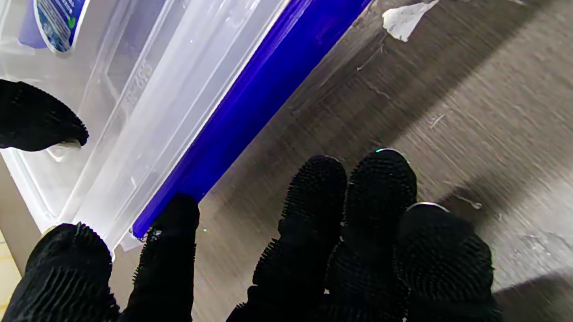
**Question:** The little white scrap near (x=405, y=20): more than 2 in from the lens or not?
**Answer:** yes

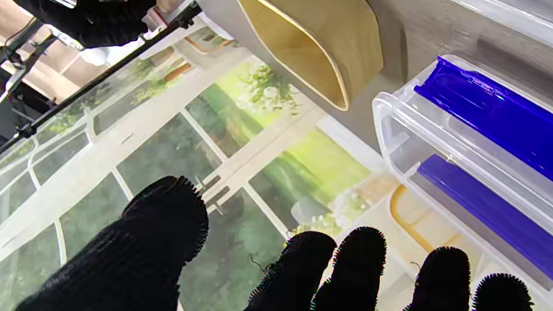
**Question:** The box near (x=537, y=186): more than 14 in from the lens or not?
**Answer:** no

